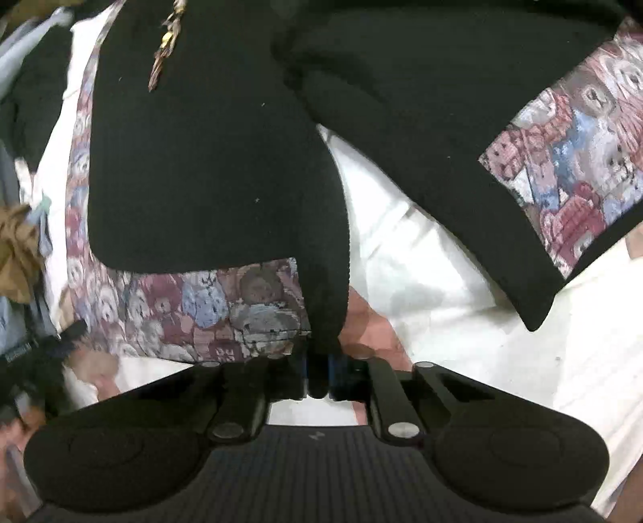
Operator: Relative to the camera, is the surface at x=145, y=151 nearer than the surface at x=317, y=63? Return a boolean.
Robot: False
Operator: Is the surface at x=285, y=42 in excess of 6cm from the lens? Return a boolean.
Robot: True
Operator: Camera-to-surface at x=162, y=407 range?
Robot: Its depth is about 5.9cm.
